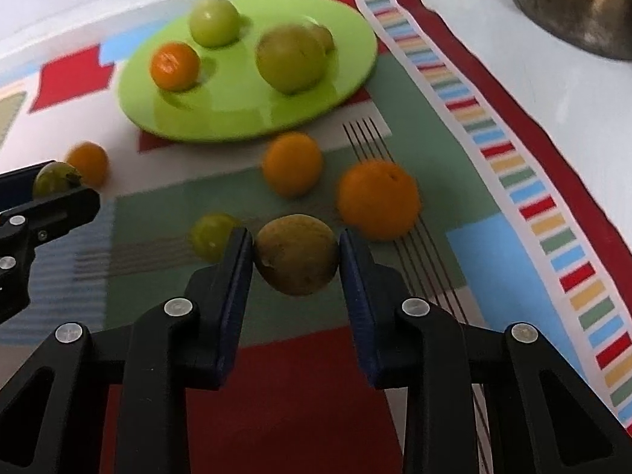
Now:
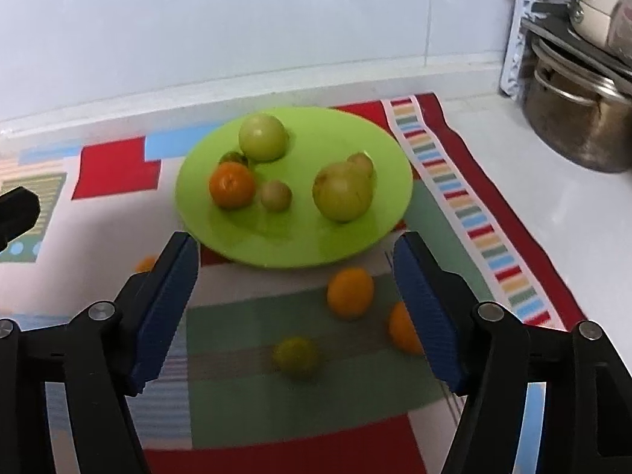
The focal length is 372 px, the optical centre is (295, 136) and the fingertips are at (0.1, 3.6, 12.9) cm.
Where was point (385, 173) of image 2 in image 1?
[345, 46]
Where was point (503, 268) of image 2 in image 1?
[492, 144]
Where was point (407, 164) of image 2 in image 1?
[374, 37]
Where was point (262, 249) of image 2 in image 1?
[201, 126]
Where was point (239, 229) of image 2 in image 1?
[180, 110]
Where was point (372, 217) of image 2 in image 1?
[326, 86]
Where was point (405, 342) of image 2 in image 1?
[355, 213]
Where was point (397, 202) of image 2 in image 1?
[356, 68]
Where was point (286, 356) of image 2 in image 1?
[204, 237]
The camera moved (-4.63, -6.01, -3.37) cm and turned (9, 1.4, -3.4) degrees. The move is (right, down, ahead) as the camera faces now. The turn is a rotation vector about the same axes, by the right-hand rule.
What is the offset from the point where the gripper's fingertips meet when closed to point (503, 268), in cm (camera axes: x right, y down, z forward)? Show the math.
Same point in image 1: (492, 144)
Lens distortion: too large to triangulate
Depth ≈ 25.5 cm
Right of the camera ≈ 17.0 cm
Down from the camera ≈ 10.8 cm
Offset = (right, down, depth) - fingertips = (17.0, 10.8, 25.5) - (0.1, 3.6, 12.9) = (16.9, 7.2, 12.6) cm
Would the fingertips close on that exact spot? no
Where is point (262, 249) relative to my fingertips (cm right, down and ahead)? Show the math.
Same point in image 1: (201, 126)
Lens distortion: small
With the camera's turn undone = (201, 126) rotated by (-9, -1.4, 3.4) degrees = (190, 179)
Shift in x = 190 - 262 = -72 px
Pixels from centre = 190 - 295 = -105 px
Depth = (focal length * move right - pixels from centre * move ahead) / shift = (372 * (-4.63) - (-105) * (-3.37)) / (-72) = (-1722.36 - 353.85) / (-72) = -2076.21 / (-72) = 28.8 cm
Right of the camera ≈ -2.6 cm
Down from the camera ≈ 9.1 cm
Offset = (right, down, depth) - fingertips = (-2.6, 9.1, 28.8) - (0.1, 3.6, 12.9) = (-2.7, 5.5, 15.9) cm
Would the fingertips close on that exact spot? no
